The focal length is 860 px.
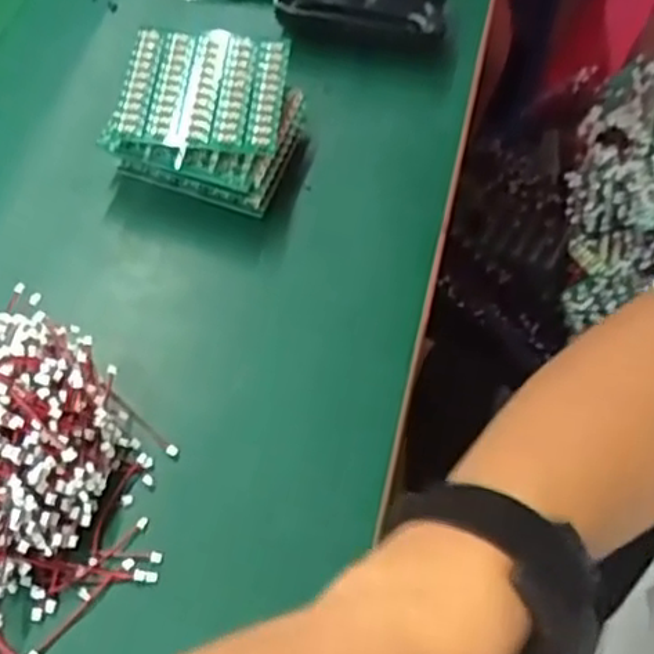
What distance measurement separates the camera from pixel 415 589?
0.876ft

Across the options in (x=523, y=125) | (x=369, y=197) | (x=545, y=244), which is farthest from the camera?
(x=523, y=125)

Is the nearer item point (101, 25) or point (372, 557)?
point (372, 557)

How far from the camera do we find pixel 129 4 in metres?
0.57

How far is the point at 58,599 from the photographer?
0.36m

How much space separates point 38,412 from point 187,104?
7.80 inches

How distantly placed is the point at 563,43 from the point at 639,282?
0.77 meters

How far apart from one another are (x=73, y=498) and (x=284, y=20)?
1.125ft

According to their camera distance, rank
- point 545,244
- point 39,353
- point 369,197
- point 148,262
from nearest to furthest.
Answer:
point 39,353, point 148,262, point 369,197, point 545,244

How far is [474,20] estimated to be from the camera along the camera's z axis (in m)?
0.56

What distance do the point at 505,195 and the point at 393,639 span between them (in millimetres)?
724

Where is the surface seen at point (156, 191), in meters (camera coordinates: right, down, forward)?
(-0.098, -0.077, 0.483)

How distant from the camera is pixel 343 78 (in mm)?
554

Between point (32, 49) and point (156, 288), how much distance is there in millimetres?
209

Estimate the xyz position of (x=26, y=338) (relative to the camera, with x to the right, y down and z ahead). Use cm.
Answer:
(-13.1, 0.5, 36.4)

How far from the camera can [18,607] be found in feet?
1.17

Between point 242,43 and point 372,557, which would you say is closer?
point 372,557

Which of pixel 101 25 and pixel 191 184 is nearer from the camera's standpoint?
pixel 191 184

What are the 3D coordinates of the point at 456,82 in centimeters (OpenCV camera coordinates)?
(8.4, -16.1, 56.8)

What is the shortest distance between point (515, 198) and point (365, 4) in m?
0.39

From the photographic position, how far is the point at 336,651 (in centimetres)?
23.7

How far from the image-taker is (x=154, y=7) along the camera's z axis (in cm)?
57.4

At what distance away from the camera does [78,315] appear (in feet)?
1.43
